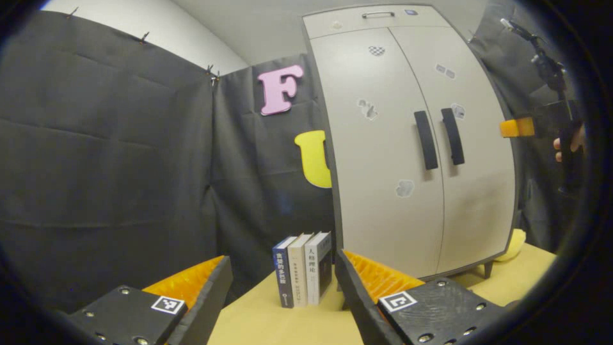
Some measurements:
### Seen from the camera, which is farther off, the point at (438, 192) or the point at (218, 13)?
the point at (218, 13)

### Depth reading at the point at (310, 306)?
approximately 22.8 inches

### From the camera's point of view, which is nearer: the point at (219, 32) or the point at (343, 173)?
the point at (343, 173)

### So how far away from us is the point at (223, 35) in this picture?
approximately 70.6 inches

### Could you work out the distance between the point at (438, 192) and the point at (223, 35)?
approximately 105.8 inches

